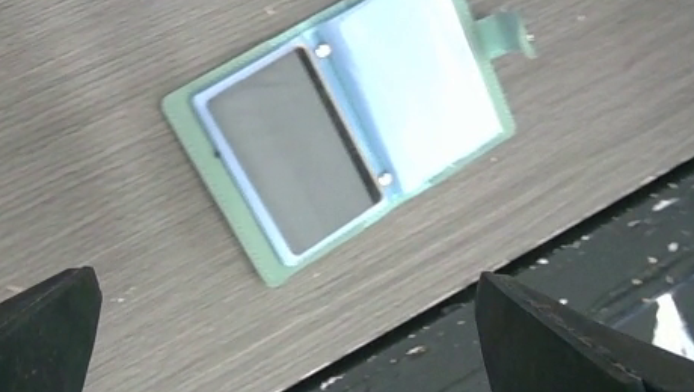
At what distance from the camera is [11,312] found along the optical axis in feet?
0.35

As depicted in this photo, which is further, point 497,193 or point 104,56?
point 497,193

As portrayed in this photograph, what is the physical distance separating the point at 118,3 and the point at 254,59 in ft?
0.21

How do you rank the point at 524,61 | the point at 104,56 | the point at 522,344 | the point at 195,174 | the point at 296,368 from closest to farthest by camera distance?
the point at 522,344
the point at 104,56
the point at 195,174
the point at 296,368
the point at 524,61

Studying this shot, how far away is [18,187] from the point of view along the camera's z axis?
272 millimetres

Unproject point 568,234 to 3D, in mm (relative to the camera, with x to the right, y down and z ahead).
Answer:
(127, 22, 386)

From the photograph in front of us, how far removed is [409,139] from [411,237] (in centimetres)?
5.3

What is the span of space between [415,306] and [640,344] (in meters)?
0.26

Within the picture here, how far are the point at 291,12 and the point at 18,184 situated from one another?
0.15 metres

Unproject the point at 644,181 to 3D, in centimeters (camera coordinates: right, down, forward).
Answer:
(17.5, -0.8, 40.0)

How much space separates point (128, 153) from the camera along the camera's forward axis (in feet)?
0.94

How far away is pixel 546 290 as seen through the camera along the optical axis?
383 millimetres

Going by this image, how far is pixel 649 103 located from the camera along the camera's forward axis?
0.39 m

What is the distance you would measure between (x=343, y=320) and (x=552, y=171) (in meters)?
0.14

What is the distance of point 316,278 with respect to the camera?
1.081 feet

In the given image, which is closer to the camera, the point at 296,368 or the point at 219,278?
the point at 219,278

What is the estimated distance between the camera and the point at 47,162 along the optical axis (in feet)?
0.90

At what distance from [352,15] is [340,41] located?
0.045 feet

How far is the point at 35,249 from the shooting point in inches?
10.94

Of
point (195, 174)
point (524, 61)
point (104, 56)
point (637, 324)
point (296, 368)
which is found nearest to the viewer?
point (104, 56)

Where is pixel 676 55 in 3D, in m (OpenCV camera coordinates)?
(0.192, -0.083, 0.397)

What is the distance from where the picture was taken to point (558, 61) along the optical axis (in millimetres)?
367

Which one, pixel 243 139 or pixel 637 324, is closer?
pixel 243 139
